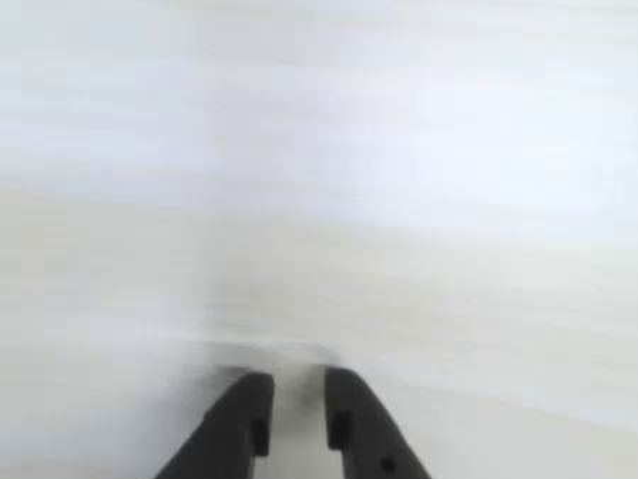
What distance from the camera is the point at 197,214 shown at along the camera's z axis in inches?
4.59

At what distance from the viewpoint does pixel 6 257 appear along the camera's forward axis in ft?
0.37

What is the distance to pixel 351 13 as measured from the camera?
0.400 ft

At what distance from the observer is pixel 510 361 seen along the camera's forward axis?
0.433 feet

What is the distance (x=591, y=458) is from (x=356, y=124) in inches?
3.97

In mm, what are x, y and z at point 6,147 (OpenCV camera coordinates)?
(-77, -23, 112)

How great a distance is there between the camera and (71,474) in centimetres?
11.9

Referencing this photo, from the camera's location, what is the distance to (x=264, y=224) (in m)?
0.12

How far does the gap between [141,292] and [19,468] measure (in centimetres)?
5.7

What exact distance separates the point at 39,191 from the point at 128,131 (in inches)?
1.07

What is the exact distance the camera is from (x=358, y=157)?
0.404 ft

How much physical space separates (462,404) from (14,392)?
0.11 m

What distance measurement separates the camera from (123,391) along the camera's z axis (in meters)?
0.12

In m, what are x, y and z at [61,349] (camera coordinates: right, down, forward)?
(-0.065, 0.028, 0.117)

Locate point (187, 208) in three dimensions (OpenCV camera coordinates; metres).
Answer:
(-0.032, -0.007, 0.116)

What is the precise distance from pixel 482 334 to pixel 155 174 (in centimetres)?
8.9

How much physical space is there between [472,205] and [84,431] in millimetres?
112

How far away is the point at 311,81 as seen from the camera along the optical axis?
12.1 cm
